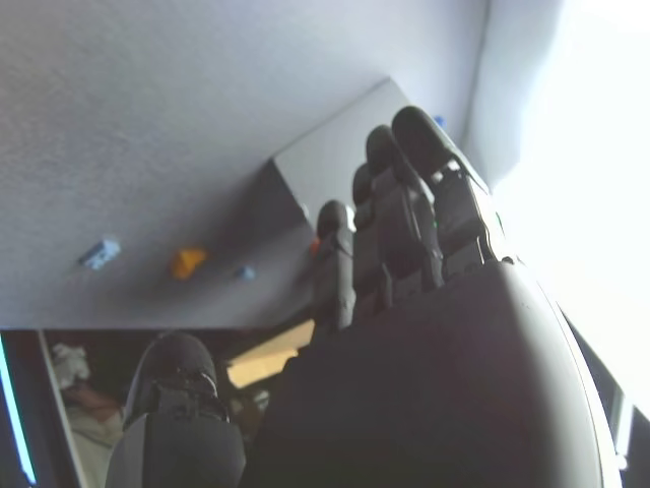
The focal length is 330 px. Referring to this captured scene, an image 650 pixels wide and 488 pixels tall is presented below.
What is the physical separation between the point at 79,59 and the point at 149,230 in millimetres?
185

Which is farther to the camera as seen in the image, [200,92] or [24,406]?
[24,406]

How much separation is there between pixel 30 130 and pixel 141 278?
0.785 ft

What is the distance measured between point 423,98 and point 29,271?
43.7cm

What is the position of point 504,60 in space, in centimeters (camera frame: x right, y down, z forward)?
(16.3, -20.7, 34.4)

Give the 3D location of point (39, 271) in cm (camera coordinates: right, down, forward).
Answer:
(-29.0, 1.1, 30.8)

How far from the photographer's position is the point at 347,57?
0.924ft

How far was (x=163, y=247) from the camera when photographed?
0.379 meters

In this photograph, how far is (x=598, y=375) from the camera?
1.785 feet

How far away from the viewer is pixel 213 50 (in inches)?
8.63

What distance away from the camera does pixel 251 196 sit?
38.1 cm

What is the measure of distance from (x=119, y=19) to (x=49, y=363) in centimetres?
65.9

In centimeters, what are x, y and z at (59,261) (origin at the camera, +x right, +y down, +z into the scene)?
(-27.3, 0.2, 31.1)

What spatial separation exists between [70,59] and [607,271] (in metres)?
0.628

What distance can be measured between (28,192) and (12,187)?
0.010 meters

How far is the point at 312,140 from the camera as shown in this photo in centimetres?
33.2

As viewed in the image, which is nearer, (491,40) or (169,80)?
(169,80)

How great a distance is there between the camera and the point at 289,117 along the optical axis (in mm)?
306

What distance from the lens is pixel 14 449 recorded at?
0.465m

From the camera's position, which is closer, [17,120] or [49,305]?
[17,120]

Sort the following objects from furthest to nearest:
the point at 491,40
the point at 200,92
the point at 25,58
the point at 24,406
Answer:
the point at 24,406 → the point at 491,40 → the point at 200,92 → the point at 25,58

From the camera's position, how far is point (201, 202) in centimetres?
34.6

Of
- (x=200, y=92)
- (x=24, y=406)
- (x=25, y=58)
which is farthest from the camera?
(x=24, y=406)
